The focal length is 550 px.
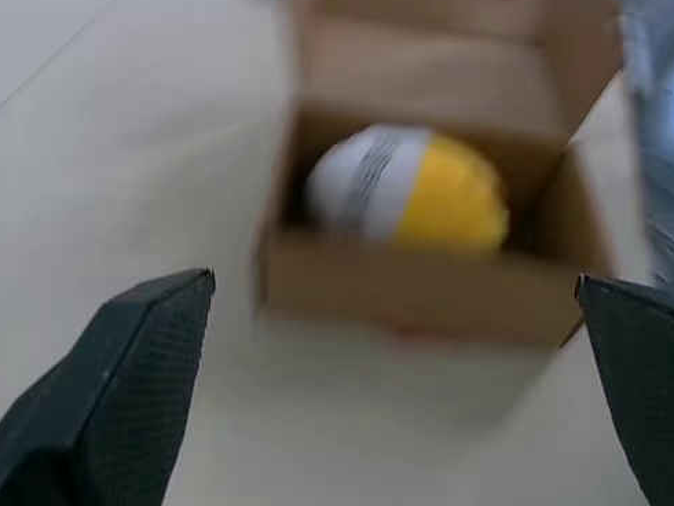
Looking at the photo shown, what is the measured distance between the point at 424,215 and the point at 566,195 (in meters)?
0.088

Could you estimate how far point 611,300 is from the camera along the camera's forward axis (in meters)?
0.089

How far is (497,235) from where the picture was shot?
0.243 meters

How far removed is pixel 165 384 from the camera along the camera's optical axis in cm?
7.8

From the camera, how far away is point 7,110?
1.158ft

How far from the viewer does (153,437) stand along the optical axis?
0.241ft

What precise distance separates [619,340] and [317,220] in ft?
0.579

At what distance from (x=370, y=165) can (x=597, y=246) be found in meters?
0.108

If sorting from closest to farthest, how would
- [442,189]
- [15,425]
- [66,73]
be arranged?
[15,425] < [442,189] < [66,73]

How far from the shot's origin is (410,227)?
0.229 m

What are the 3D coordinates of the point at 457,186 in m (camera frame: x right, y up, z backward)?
(0.053, 0.029, -0.237)

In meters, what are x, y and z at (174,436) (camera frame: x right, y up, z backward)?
(-0.025, -0.028, -0.083)

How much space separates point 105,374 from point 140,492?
0.019m

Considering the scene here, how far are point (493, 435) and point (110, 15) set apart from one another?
41.5 centimetres

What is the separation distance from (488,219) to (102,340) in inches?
7.81

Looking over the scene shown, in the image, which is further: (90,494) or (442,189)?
(442,189)

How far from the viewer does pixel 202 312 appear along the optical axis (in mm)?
99

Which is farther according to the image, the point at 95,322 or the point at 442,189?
the point at 442,189

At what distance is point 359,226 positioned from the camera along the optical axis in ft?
0.760

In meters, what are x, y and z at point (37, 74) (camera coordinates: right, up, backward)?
(-0.206, 0.123, -0.379)

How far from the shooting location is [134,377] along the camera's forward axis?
6.7 cm

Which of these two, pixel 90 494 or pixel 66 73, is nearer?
pixel 90 494

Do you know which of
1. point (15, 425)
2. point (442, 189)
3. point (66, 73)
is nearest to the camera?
point (15, 425)
